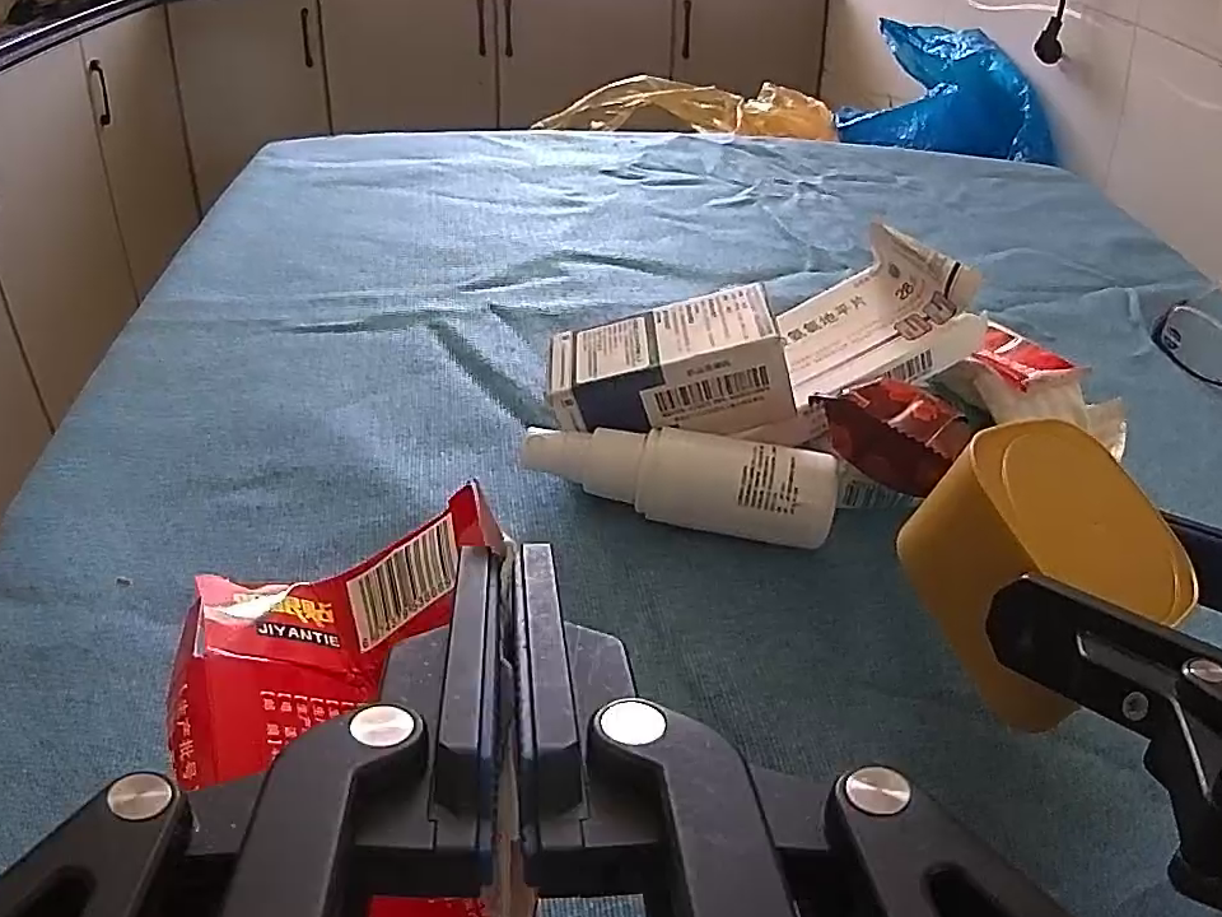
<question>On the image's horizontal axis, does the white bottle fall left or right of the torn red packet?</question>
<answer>right</answer>
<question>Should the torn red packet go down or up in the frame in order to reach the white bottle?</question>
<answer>up</answer>
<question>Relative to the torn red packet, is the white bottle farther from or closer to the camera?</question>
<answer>farther</answer>
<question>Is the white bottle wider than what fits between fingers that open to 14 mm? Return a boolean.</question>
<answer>true</answer>
